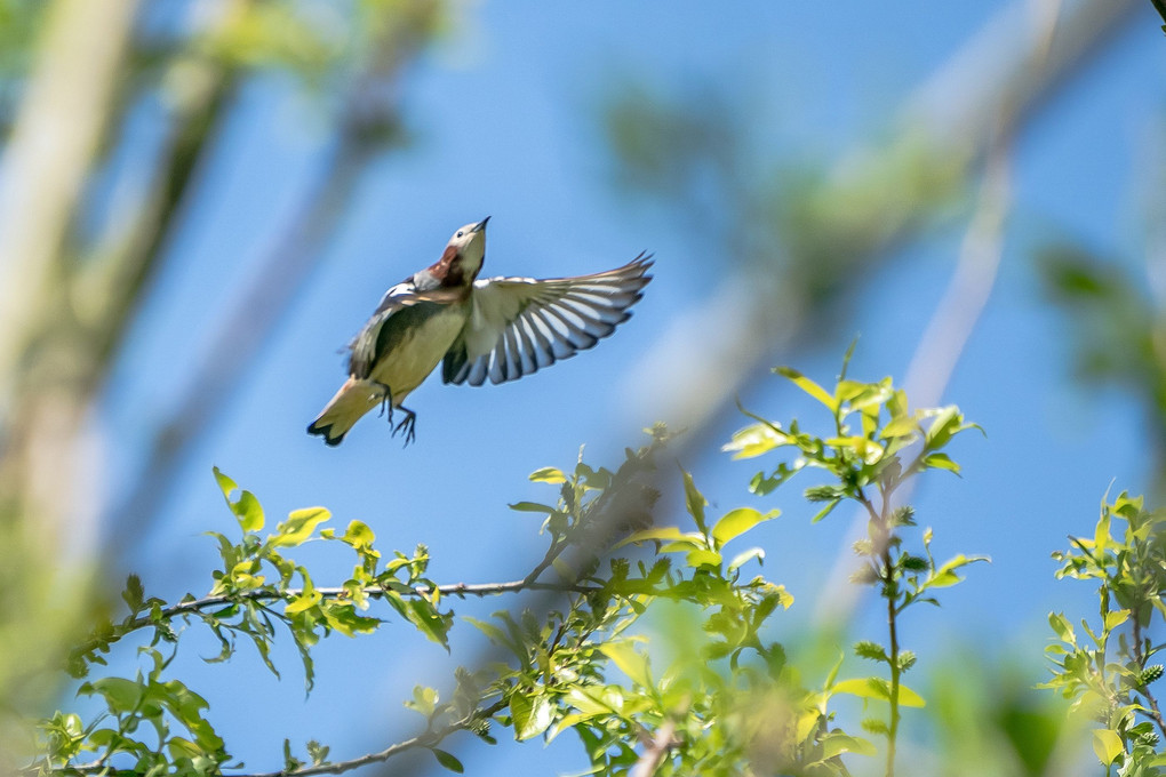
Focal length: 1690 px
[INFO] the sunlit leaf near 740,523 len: 1.7in
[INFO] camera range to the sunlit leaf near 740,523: 40.6in
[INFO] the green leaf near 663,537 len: 2.1in
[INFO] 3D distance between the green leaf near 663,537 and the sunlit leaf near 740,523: 1.9in
